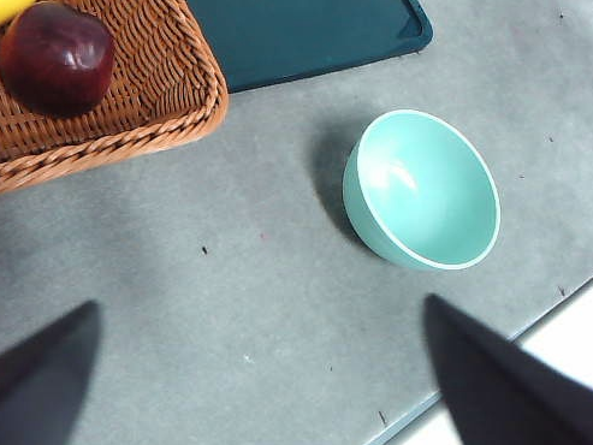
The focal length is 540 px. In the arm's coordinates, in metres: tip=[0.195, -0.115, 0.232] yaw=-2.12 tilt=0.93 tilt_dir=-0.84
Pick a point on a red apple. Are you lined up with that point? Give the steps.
Red apple: at (55, 51)
Where the gripper would land if it went straight down: (128, 419)
Error right in the picture ≈ -0.070 m
Error up in the picture ≈ 0.168 m
Picture right, in the arm's axes = (cos(yaw), sin(yaw)) = (cos(-2.12), sin(-2.12)) = (-0.522, -0.853)
Picture up, in the arm's axes = (-sin(yaw), cos(yaw)) = (0.853, -0.522)
Move = error right × picture right + error up × picture up = -0.070 × (-0.522, -0.853) + 0.168 × (0.853, -0.522) = (0.180, -0.028) m
Goal = tip + move = (0.195, -0.115) + (0.180, -0.028) = (0.375, -0.143) m
Distance to move = √(0.180² + (-0.028)²) = 0.182 m
Lined up (within 0.02 m)? 0.182 ≥ 0.02, so no
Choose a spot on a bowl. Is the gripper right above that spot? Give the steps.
Bowl: at (421, 205)
Where the gripper would land if it went straight down: (128, 419)
Error right in the picture ≈ 0.211 m
Error up in the picture ≈ 0.164 m
Picture right, in the arm's axes = (cos(yaw), sin(yaw)) = (cos(-2.12), sin(-2.12)) = (-0.522, -0.853)
Picture up, in the arm's axes = (-sin(yaw), cos(yaw)) = (0.853, -0.522)
Move = error right × picture right + error up × picture up = 0.211 × (-0.522, -0.853) + 0.164 × (0.853, -0.522) = (0.030, -0.266) m
Goal = tip + move = (0.195, -0.115) + (0.030, -0.266) = (0.225, -0.381) m
Distance to move = √(0.030² + (-0.266)²) = 0.268 m
Lined up (within 0.02 m)? 0.268 ≥ 0.02, so no
